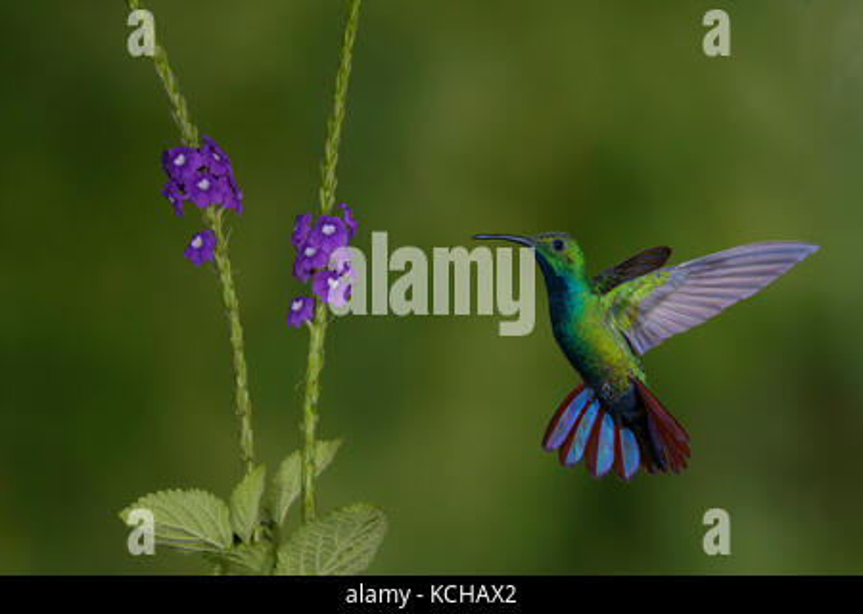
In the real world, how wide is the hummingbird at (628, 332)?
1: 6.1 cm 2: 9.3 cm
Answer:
2: 9.3 cm
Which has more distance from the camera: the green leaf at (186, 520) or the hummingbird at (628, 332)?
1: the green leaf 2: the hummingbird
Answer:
2: the hummingbird
